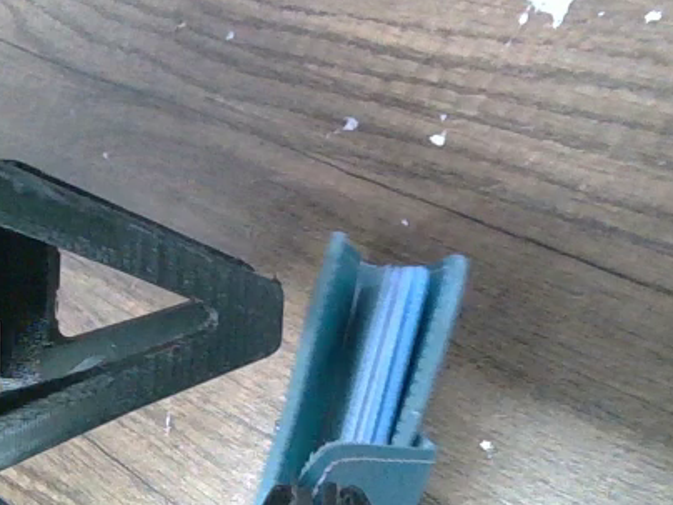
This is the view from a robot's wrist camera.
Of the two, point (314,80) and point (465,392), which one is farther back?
Point (314,80).

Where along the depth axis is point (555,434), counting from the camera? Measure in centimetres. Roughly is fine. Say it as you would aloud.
Nineteen centimetres.

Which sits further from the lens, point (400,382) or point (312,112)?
Point (312,112).

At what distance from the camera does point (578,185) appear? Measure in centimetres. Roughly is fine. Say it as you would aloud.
Twenty-one centimetres.

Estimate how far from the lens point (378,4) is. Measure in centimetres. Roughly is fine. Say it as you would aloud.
Twenty-four centimetres.

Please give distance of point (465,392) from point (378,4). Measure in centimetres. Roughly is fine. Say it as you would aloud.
Fourteen centimetres.

